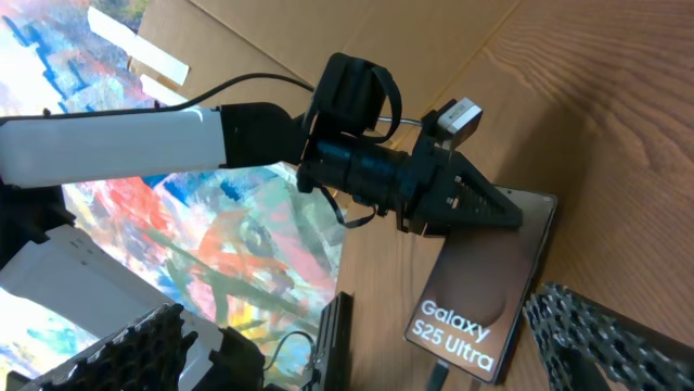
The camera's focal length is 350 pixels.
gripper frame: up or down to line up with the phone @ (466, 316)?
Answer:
It's down.
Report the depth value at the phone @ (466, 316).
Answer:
The depth is 11.3 inches.
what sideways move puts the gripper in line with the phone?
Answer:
Roughly 3.9 inches to the right.
